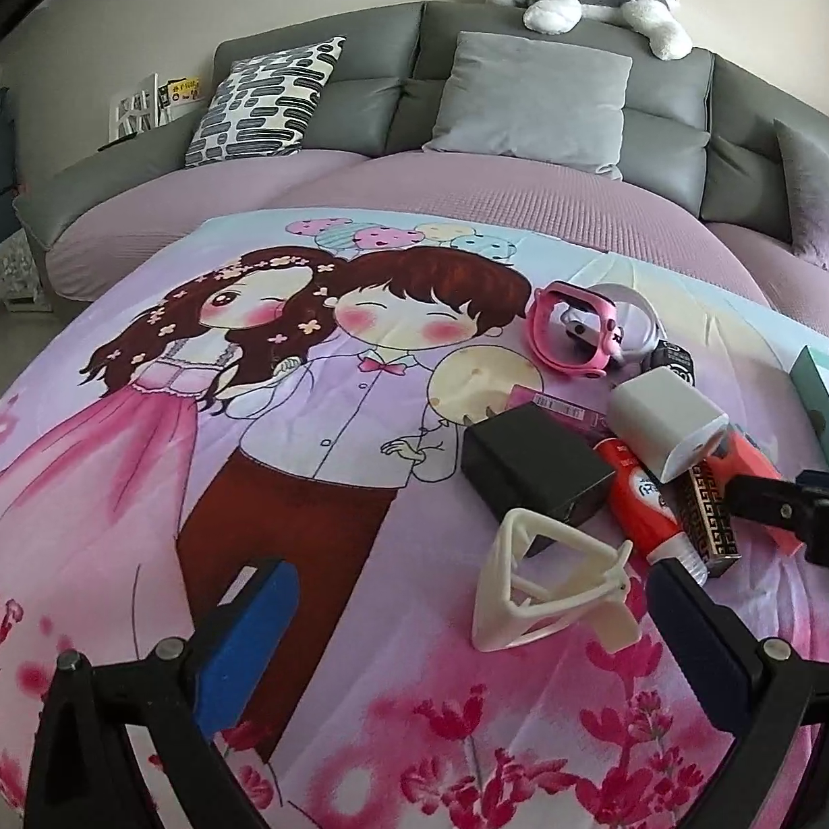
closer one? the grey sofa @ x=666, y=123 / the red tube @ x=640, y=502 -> the red tube
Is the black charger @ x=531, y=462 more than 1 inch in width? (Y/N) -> Y
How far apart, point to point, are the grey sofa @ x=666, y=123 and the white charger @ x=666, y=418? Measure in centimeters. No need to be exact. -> approx. 101 centimeters
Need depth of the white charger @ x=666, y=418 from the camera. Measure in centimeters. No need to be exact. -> approx. 16 centimeters
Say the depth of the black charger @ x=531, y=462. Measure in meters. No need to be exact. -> approx. 0.15 meters
